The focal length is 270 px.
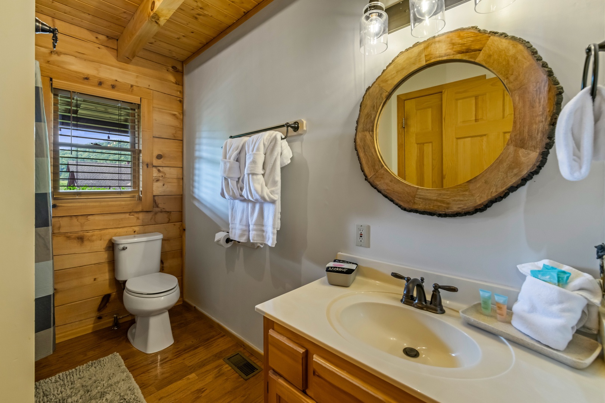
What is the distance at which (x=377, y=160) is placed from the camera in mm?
1199

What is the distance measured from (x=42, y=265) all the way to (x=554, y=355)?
2096 mm

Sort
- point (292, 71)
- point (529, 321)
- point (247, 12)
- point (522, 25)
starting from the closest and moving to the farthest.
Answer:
point (529, 321) → point (522, 25) → point (292, 71) → point (247, 12)

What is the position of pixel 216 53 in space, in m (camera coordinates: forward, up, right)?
(2.23, 1.24, -0.72)

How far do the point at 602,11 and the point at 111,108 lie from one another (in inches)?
115

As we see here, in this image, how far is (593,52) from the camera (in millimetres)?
641

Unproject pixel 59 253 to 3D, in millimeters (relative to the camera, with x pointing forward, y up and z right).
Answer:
(2027, -395, -1838)

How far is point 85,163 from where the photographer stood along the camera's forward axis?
2131mm

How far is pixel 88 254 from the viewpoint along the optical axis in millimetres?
2150

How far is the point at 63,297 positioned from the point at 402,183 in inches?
101

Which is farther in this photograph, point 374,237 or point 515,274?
point 374,237

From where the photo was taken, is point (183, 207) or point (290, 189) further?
point (183, 207)

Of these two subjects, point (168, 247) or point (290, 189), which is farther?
point (168, 247)

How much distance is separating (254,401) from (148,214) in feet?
5.87

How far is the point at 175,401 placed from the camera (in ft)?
4.88

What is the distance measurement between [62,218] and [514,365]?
8.97ft

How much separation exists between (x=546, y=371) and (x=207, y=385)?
167 cm

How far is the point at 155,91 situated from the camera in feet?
8.17

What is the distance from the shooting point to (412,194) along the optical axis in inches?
43.3

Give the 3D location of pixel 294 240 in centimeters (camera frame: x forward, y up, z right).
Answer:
(163, -24, -5)

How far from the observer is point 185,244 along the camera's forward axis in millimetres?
2654

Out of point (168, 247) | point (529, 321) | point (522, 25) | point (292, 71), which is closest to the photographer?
point (529, 321)

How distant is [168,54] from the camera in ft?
8.25
